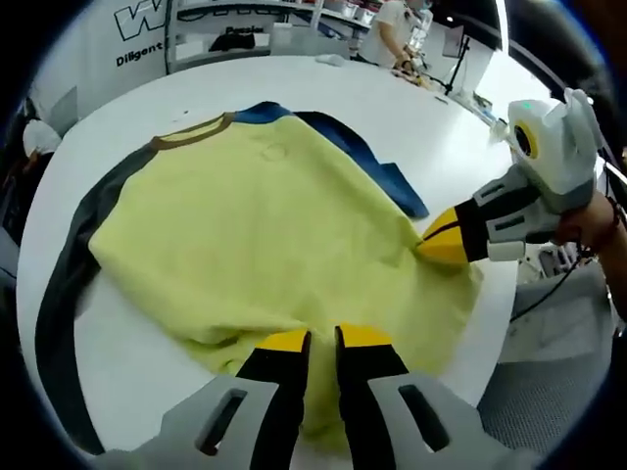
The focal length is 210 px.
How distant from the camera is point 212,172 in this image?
0.198 m

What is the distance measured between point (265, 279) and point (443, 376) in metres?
0.176

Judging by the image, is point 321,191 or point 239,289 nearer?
point 239,289

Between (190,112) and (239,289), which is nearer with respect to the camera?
(239,289)

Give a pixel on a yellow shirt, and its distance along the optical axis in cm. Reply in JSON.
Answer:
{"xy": [265, 225], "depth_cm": 17.5}

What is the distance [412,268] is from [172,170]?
27.8 centimetres

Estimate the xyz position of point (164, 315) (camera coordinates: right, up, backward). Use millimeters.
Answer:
(-110, -57, -109)

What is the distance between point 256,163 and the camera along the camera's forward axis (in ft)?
0.714

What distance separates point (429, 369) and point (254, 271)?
16.6 centimetres

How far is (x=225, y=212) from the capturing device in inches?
6.84

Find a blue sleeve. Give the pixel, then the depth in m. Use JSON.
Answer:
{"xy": [382, 171], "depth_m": 0.247}

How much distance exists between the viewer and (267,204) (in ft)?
0.618

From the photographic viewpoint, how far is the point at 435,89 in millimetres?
1137

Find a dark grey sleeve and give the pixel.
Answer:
(59,294)

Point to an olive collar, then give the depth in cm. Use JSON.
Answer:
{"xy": [191, 132], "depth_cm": 23.7}

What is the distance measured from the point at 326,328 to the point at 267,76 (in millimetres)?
628

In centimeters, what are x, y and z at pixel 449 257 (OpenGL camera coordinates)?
(10.7, -1.8, -14.6)

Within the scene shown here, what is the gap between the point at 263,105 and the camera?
0.899 ft

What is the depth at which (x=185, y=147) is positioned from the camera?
21.6cm

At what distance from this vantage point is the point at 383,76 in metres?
0.806

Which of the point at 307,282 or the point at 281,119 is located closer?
the point at 307,282

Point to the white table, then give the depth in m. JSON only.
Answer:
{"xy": [441, 108], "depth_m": 0.701}
